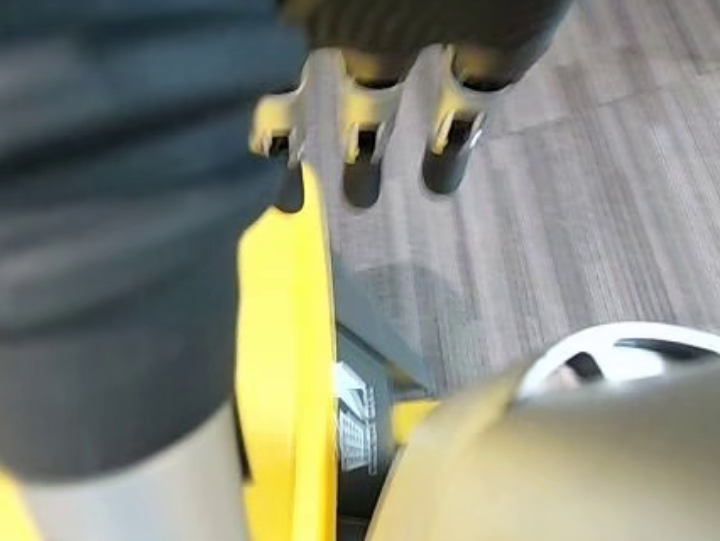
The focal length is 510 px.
<question>Point (394, 256) is less than 50 cm from camera, true?</question>
<answer>No</answer>
<question>Point (507, 327): more than 100 cm from the lens or not?</question>
<answer>No</answer>
<question>How far from the camera would you say point (714, 132) is?</question>
<answer>59.9 cm</answer>
<question>Please determine whether point (171, 239) is closer to the camera than point (477, 279).</question>
<answer>Yes</answer>
<question>Report the depth value at point (185, 453).</question>
<answer>6.3 cm</answer>
